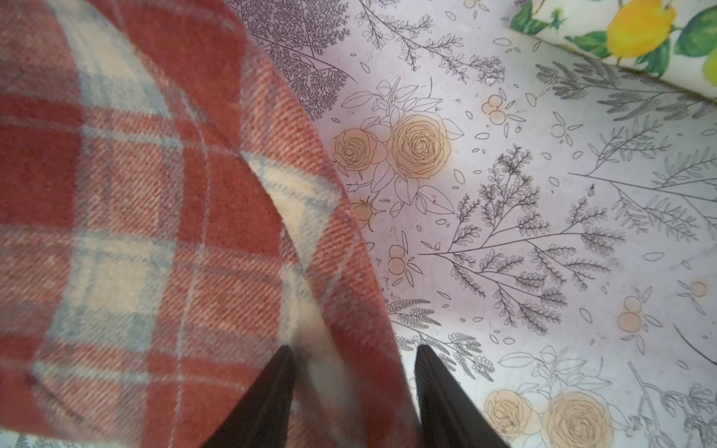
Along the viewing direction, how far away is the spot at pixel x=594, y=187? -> about 152 millimeters
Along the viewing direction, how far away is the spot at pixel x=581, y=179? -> about 153 millimeters
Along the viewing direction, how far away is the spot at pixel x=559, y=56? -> about 156 millimeters
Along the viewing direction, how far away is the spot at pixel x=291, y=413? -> about 89 millimeters
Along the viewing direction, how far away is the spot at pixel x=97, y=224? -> about 100 millimeters
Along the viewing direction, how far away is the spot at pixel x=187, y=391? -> about 101 millimeters
